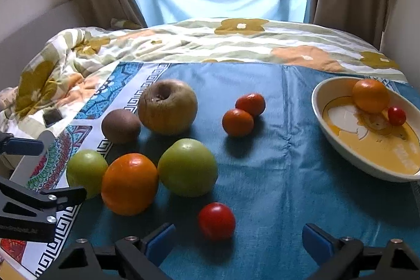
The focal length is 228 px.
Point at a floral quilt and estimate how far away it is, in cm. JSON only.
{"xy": [204, 43], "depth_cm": 93.8}
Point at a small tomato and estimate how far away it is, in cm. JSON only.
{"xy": [396, 115], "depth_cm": 26.9}
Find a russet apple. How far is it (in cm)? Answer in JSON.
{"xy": [167, 107], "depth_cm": 23.5}
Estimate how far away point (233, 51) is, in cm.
83.3
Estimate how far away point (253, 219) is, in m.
0.207
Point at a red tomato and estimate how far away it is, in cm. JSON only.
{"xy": [216, 221], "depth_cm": 18.3}
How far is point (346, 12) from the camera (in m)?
1.065
